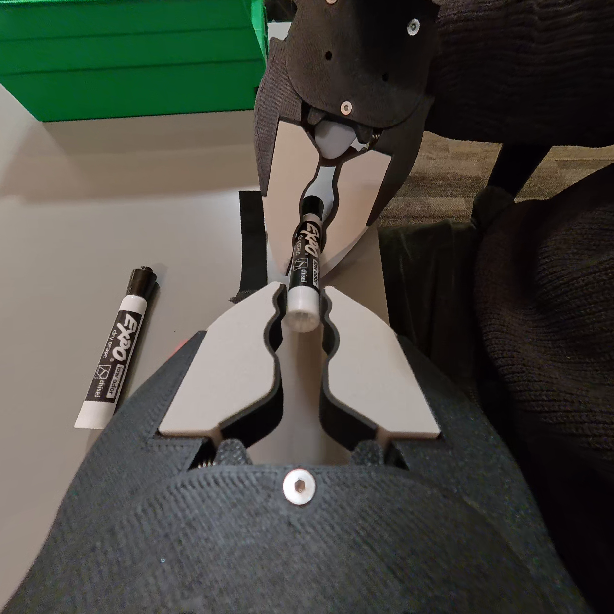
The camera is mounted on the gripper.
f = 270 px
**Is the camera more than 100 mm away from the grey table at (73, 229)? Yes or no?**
Yes

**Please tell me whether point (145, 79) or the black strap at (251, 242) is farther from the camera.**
point (145, 79)

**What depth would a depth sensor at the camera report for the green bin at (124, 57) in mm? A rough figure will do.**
266

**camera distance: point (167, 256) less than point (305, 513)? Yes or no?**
No

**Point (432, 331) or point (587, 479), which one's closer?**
point (587, 479)

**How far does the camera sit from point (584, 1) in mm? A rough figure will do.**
173

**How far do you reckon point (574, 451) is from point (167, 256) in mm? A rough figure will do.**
319

